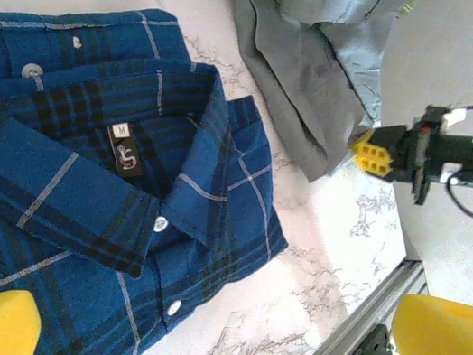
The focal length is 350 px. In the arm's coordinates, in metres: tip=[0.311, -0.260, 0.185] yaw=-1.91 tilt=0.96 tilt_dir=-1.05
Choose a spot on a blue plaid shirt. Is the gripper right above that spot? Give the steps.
Blue plaid shirt: at (60, 167)
Going straight down, the gripper lands at: (58, 282)
Error right in the picture ≈ -0.005 m
Error up in the picture ≈ 0.061 m
Picture right, in the arm's axes = (cos(yaw), sin(yaw)) = (cos(-1.91), sin(-1.91)) = (-0.333, -0.943)
Picture up, in the arm's axes = (-sin(yaw), cos(yaw)) = (0.943, -0.333)
Move = error right × picture right + error up × picture up = -0.005 × (-0.333, -0.943) + 0.061 × (0.943, -0.333) = (0.059, -0.016) m
New position = tip + move = (0.311, -0.260) + (0.059, -0.016) = (0.370, -0.276) m
Length of the move = √(0.059² + (-0.016)²) = 0.061 m
Lined up (within 0.02 m)? 0.061 ≥ 0.02, so no
